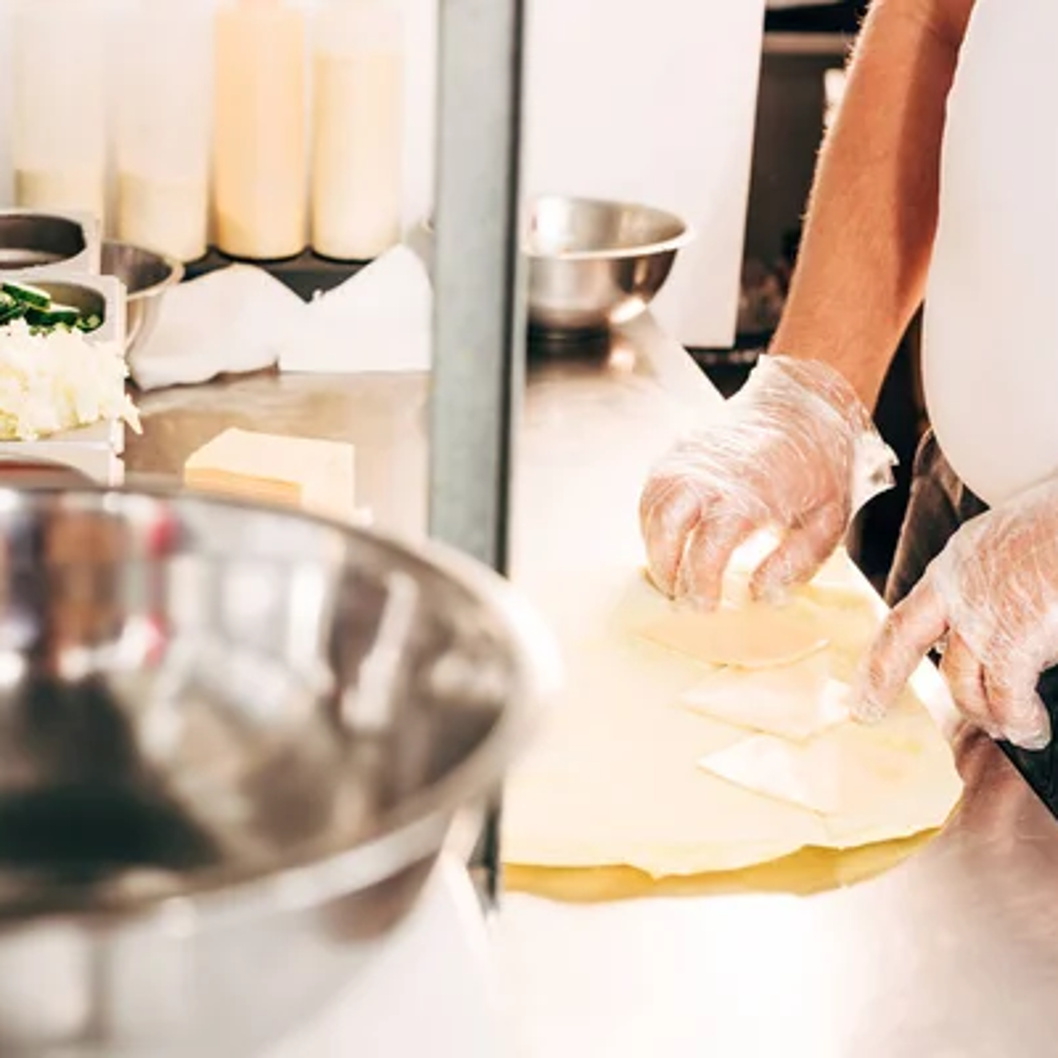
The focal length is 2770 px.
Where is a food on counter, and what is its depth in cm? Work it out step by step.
Location: (665, 744)
Edges: (522, 760), (945, 744)
Apparent size = √((945 − 522)² + (760 − 744)²) = 423 px
True size ≈ 26.4 cm
Depth = focal length × true size ÷ apparent size = 2770 × 26.4 ÷ 423 = 172.9 cm
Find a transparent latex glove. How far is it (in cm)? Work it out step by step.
Location: (763, 482)
Edges: (654, 577), (858, 400)
Apparent size = √((858 − 654)² + (577 − 400)²) = 270 px
True size ≈ 20.1 cm
Depth = focal length × true size ÷ apparent size = 2770 × 20.1 ÷ 270 = 206.2 cm
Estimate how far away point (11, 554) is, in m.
1.283
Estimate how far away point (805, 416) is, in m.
2.139
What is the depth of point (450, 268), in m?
1.263
